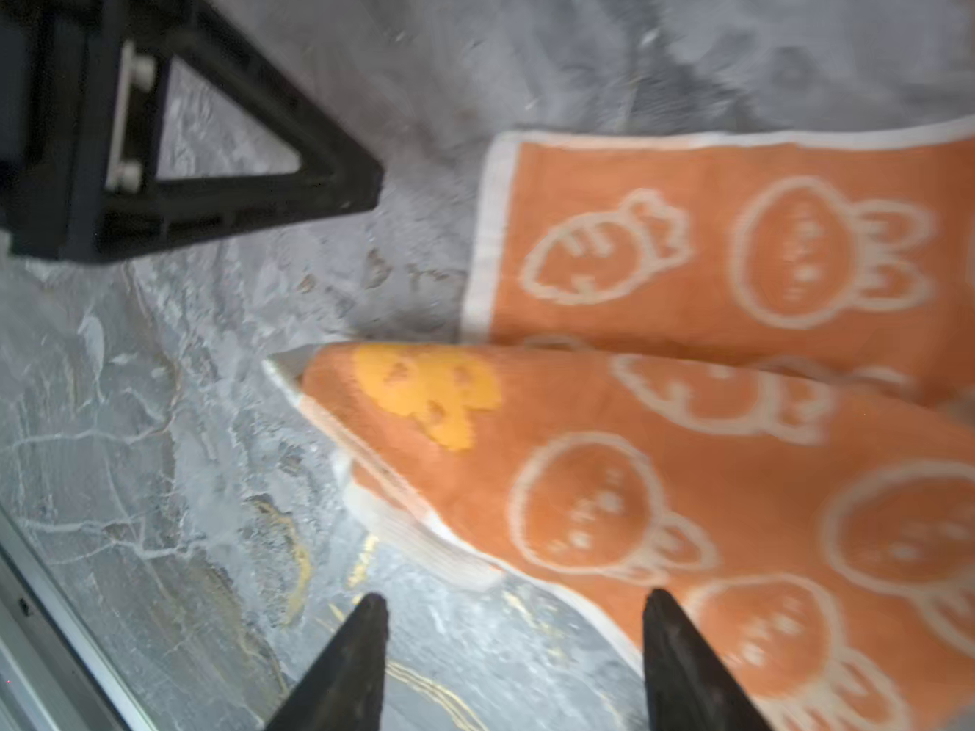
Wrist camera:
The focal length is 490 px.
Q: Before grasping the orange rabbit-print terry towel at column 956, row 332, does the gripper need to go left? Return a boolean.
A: False
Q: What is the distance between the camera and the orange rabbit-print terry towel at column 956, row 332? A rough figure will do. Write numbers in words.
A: Seventeen centimetres.
